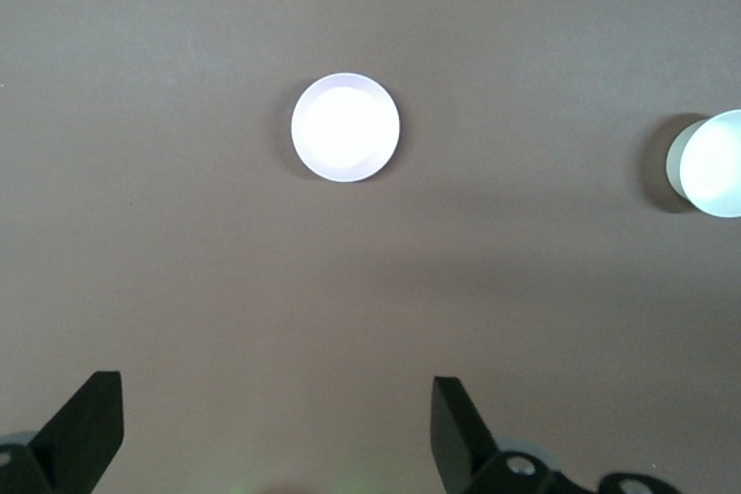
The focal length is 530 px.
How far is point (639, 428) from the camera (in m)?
0.68
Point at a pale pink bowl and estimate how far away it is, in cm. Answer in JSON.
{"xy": [345, 128], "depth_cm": 61.6}
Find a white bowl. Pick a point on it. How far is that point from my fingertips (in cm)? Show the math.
Where the fingertips would meet: at (277, 406), depth ~ 16.4 cm
White bowl: at (709, 162), depth ~ 59.6 cm
Forward = object depth - fingertip depth = 59.6 - 16.4 = 43.2 cm
Right of the fingertips ~ 46.6 cm
Down from the fingertips ~ -11.5 cm
Total distance = sqrt(forward**2 + right**2 + down**2) = sqrt(43.2**2 + 46.6**2 + (-11.5)**2) = 64.6 cm
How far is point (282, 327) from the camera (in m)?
0.68
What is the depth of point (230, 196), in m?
0.65
